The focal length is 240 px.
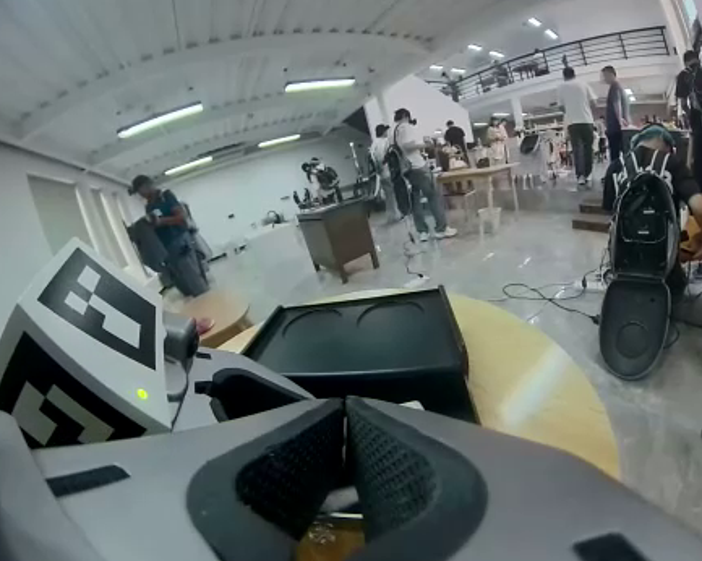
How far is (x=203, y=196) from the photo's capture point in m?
4.364

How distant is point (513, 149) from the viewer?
3.098 meters

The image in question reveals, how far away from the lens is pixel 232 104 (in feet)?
10.537

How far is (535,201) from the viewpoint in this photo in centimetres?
294.8

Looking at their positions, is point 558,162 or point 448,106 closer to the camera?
point 558,162

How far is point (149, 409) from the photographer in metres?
0.069

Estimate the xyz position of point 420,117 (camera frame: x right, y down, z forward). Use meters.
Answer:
(1.336, -3.089, 4.079)

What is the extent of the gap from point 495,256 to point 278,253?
3043mm

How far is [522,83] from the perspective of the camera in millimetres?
2784

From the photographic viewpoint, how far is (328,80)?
10.141 ft

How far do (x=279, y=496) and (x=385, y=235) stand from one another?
372.4 cm

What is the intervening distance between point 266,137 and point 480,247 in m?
4.473

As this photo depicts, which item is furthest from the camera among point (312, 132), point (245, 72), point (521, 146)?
point (312, 132)

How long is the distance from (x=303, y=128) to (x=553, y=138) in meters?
4.435

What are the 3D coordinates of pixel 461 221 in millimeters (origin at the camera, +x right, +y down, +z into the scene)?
(1613, -863, 3376)

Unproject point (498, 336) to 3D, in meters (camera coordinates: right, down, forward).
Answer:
(0.220, 0.083, 0.331)

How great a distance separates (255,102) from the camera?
3.429m

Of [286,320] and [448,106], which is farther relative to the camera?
[448,106]

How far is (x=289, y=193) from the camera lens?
4.687m

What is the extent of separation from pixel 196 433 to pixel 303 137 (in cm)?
565.7

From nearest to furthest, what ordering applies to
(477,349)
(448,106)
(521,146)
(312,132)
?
(477,349)
(521,146)
(448,106)
(312,132)

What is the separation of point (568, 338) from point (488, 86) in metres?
4.450

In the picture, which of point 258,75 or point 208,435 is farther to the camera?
point 258,75
